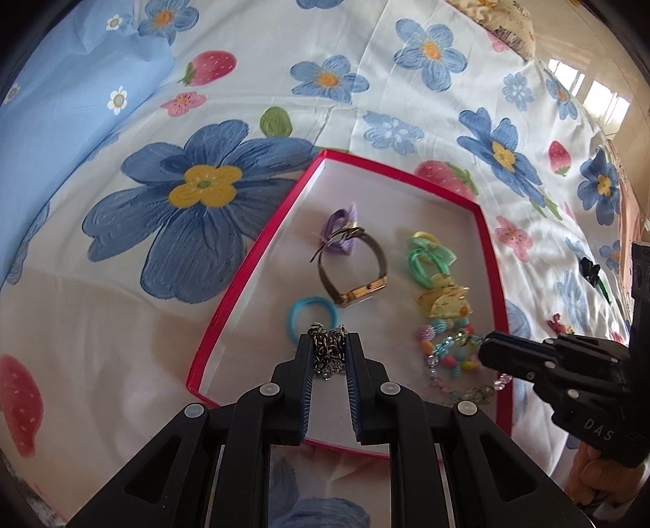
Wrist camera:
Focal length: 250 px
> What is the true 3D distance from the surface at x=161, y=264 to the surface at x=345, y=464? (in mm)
about 201 millimeters
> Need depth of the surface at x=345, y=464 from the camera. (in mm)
about 112 millimeters
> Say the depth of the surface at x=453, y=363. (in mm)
about 170 millimeters
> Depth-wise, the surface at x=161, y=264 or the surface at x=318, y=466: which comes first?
the surface at x=318, y=466
